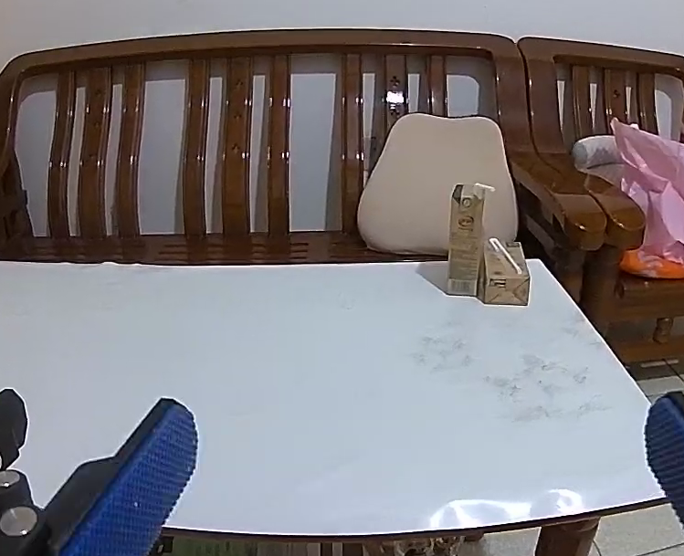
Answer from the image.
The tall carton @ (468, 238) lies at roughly 66 cm from the camera.
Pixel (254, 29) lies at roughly 154 cm from the camera.
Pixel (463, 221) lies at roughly 65 cm from the camera.
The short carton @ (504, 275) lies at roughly 66 cm from the camera.
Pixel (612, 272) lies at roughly 110 cm from the camera.
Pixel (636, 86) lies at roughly 155 cm from the camera.
